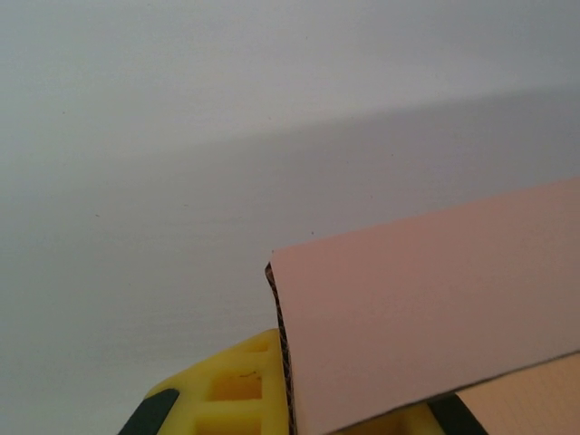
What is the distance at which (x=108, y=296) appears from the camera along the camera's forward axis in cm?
16.1

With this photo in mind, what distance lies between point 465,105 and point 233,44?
0.437 ft

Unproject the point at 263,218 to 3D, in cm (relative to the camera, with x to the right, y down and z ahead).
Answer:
(-1.2, 0.1, 17.1)

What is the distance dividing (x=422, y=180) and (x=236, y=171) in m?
0.093

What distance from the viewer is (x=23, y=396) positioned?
14.9cm

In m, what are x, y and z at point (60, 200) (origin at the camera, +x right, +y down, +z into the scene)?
(-0.113, -0.008, 0.176)

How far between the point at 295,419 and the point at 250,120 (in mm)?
156

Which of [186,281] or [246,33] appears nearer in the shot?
[186,281]

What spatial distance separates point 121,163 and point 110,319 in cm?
7.7

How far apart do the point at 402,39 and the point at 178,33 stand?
0.429 ft

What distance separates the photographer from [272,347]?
0.262ft

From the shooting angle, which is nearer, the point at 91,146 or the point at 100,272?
the point at 100,272

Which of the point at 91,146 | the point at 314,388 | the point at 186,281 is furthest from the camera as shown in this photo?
the point at 91,146

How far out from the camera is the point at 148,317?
15.8 centimetres

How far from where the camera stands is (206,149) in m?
0.183

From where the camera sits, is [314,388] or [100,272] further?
[100,272]

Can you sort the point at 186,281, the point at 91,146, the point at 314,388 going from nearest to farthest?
the point at 314,388 → the point at 186,281 → the point at 91,146

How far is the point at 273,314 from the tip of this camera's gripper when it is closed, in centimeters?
6.6

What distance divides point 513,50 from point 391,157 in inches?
3.98

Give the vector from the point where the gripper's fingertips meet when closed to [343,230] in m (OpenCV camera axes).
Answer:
(0.024, -0.028, 0.076)

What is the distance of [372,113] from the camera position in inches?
7.42

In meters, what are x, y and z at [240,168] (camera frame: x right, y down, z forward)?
(-0.024, -0.025, 0.180)

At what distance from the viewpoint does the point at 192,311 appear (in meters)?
0.159

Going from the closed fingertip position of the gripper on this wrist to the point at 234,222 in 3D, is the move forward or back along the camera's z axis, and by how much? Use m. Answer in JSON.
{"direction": "forward", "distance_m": 0.078}

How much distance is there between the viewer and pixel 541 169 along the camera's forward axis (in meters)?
0.177

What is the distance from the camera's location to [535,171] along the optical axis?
0.177 m

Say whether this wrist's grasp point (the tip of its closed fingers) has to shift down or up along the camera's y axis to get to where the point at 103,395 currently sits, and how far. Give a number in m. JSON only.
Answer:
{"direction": "down", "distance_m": 0.041}
